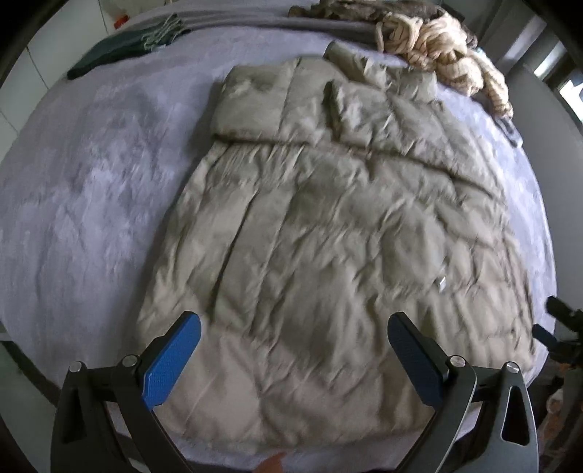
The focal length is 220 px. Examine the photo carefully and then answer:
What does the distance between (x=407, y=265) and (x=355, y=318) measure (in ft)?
0.241

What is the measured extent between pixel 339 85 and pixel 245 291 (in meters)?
0.320

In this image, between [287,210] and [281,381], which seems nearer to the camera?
[281,381]

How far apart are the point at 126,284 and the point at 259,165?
201 millimetres

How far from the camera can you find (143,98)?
10.24 inches

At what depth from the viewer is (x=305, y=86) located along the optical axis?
27.9 centimetres

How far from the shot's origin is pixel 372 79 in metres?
0.294

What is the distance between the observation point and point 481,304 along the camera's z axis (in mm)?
189

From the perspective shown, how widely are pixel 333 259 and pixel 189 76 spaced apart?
40.4 centimetres

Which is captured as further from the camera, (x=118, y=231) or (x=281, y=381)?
(x=118, y=231)

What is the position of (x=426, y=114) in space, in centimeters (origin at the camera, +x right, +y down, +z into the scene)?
(22.9, -22.8, 28.6)

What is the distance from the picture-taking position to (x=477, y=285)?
0.660ft

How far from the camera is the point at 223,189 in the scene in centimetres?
21.9

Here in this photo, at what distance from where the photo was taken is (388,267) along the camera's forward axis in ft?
0.637

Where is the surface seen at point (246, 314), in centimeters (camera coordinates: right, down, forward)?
(-3.9, 5.7, 18.1)

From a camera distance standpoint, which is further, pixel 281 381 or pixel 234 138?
pixel 234 138

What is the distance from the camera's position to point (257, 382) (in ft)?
0.516
